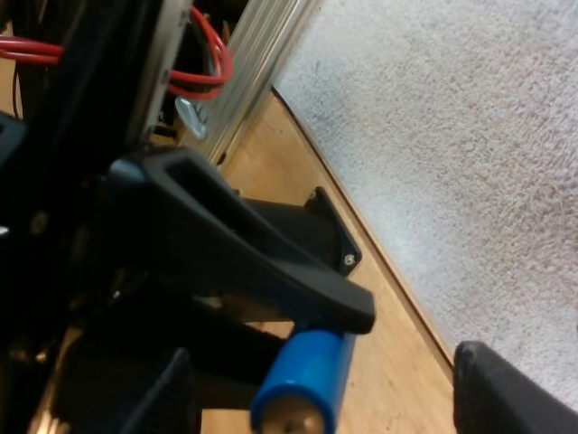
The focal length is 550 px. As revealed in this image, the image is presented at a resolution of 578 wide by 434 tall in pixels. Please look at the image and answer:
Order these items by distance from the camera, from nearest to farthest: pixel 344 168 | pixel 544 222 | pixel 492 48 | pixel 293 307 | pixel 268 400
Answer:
pixel 268 400 < pixel 293 307 < pixel 544 222 < pixel 492 48 < pixel 344 168

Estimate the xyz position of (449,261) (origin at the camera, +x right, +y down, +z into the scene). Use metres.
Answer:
(0.096, 0.023, 0.344)

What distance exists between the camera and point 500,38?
1.086 ft

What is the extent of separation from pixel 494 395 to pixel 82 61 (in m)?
0.107

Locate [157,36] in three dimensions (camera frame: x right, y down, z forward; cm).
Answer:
(-3.3, -4.5, 13.1)

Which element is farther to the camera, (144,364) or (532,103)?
(532,103)

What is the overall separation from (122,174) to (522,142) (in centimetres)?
25.4

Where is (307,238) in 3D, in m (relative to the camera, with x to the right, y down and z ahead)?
(0.008, 0.009, 0.393)

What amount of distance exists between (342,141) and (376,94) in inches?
1.79

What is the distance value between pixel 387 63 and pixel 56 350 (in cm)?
32.6

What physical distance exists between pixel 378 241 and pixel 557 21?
17.4 centimetres

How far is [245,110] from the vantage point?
0.535 m

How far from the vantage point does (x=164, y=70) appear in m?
0.139

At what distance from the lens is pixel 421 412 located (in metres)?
0.350

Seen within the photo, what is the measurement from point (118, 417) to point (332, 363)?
53mm

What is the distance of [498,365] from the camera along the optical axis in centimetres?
10.0

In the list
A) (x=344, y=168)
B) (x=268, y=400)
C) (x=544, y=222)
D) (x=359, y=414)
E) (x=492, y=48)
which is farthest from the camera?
(x=344, y=168)

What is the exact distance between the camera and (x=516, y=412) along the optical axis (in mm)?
85

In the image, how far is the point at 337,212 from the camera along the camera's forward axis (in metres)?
0.425

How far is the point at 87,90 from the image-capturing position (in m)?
0.124

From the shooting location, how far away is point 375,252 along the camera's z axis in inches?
15.50

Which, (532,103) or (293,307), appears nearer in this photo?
(293,307)

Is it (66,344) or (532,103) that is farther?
(532,103)
